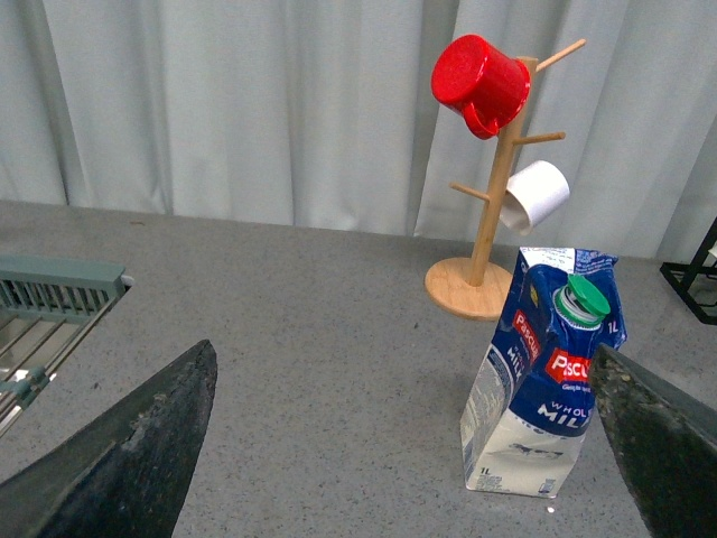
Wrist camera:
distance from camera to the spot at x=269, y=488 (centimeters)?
From the viewpoint of this photo, the spot at x=269, y=488 is 36.0 cm away.
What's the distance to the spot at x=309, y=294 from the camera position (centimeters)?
The distance from the camera to the spot at x=309, y=294 is 58.1 cm.
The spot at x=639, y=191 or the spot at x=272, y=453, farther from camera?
Between the spot at x=639, y=191 and the spot at x=272, y=453, the greater distance from the camera belongs to the spot at x=639, y=191.
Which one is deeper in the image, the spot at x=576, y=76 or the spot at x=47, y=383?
Out of the spot at x=47, y=383 and the spot at x=576, y=76, the one further from the camera is the spot at x=576, y=76.
